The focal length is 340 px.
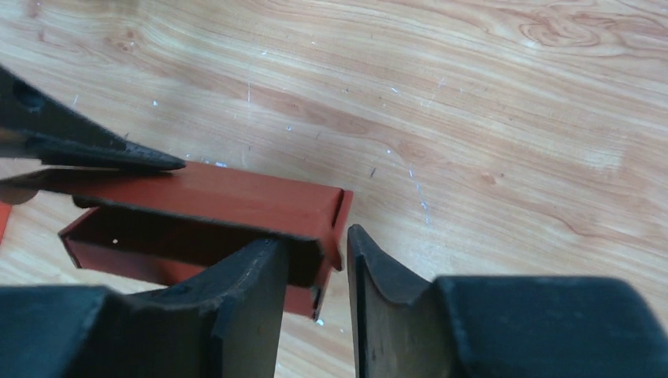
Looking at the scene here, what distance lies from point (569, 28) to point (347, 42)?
5.42 inches

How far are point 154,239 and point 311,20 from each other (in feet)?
0.568

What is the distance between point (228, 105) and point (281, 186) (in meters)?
0.096

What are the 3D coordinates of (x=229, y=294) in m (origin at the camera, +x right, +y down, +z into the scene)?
(-0.021, 0.023, 0.070)

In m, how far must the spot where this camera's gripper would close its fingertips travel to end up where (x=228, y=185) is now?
0.048

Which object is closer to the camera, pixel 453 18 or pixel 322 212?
pixel 322 212

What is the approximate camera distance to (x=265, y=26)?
9.33 inches

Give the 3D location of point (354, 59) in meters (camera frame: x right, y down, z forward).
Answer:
(0.016, -0.086, 0.226)

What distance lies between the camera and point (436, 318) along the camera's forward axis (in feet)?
0.114

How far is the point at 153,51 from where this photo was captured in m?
0.249

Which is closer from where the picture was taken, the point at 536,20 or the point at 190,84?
the point at 536,20

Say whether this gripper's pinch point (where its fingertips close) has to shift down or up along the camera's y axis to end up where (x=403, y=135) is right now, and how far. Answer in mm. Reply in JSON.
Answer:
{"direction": "up", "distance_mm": 51}

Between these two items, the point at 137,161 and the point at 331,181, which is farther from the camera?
the point at 331,181

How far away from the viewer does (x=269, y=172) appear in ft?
0.760

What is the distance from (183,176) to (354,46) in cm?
14.1

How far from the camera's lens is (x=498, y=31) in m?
0.213

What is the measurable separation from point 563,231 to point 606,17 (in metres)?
0.133

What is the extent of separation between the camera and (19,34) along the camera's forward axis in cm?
26.8

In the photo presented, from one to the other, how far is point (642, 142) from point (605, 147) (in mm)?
20

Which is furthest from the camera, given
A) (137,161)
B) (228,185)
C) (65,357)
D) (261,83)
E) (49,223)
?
(49,223)

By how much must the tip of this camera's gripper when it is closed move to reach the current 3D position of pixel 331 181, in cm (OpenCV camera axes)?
(0.6, -2.2, 7.5)

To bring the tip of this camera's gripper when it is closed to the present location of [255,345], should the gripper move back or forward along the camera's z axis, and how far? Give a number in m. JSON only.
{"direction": "back", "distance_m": 0.058}

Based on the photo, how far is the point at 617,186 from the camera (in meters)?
0.198

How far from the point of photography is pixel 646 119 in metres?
0.198

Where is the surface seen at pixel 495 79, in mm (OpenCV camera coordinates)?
(104, -68, 212)

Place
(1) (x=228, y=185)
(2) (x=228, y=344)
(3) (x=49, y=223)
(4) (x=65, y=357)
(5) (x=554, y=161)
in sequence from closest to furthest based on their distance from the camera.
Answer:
(4) (x=65, y=357)
(2) (x=228, y=344)
(1) (x=228, y=185)
(5) (x=554, y=161)
(3) (x=49, y=223)

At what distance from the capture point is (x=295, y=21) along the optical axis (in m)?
0.233
